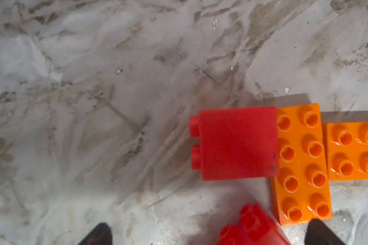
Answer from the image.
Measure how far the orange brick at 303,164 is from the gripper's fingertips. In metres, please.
0.075 metres
